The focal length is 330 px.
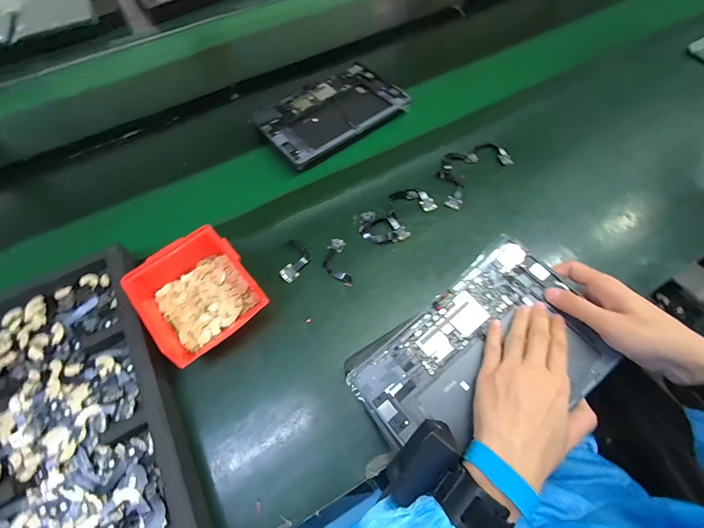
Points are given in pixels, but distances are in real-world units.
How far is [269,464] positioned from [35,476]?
9.41 inches

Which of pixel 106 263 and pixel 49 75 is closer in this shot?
pixel 106 263

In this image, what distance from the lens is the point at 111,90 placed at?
101.3 centimetres

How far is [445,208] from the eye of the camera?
50.0 cm

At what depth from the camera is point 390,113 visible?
572mm

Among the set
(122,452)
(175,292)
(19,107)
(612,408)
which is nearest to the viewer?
(122,452)

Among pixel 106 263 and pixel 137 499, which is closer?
pixel 137 499

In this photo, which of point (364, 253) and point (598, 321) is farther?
point (364, 253)

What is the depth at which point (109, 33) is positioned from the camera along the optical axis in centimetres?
88.9

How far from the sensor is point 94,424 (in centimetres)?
35.7

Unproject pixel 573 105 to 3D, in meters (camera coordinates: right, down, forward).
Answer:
(0.496, -0.355, 0.728)

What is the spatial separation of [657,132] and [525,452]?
27.98 inches

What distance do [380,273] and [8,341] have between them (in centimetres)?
47.8

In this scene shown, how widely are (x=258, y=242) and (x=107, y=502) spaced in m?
0.327

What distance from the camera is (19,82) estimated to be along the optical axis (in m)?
0.813

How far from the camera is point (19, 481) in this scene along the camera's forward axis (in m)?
0.332

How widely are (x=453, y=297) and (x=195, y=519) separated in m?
0.344

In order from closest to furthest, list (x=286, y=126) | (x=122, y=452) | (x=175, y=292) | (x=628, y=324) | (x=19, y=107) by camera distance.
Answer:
(x=628, y=324), (x=122, y=452), (x=175, y=292), (x=286, y=126), (x=19, y=107)

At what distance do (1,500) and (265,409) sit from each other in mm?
264

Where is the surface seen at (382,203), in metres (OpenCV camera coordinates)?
(0.048, -0.096, 0.512)

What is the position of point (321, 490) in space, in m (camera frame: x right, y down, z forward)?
(-0.031, 0.238, 0.341)

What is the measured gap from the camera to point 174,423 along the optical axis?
0.350 m

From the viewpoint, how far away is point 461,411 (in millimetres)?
342
